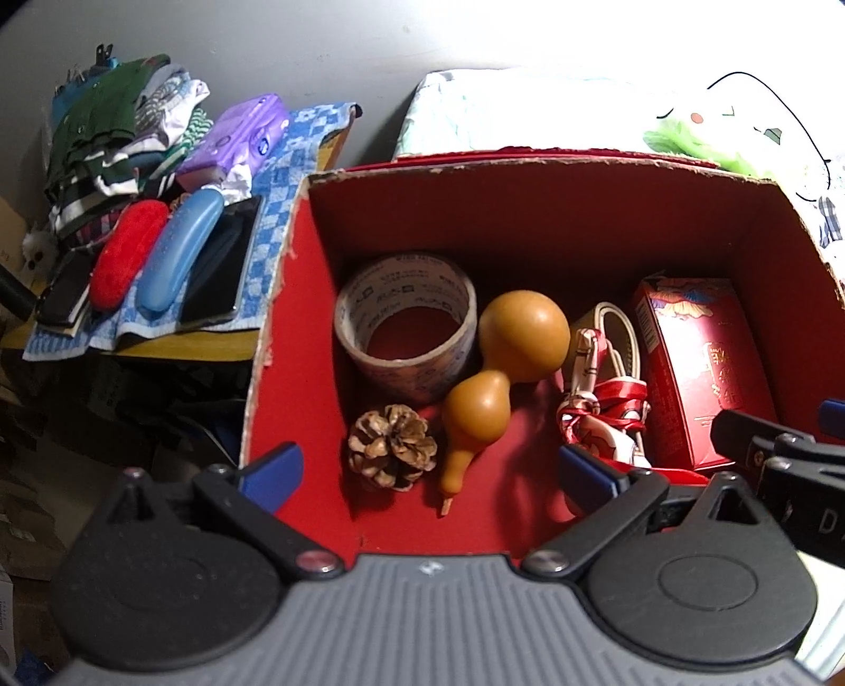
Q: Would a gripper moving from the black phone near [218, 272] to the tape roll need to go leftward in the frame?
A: no
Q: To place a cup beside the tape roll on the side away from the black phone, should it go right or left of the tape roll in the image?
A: right
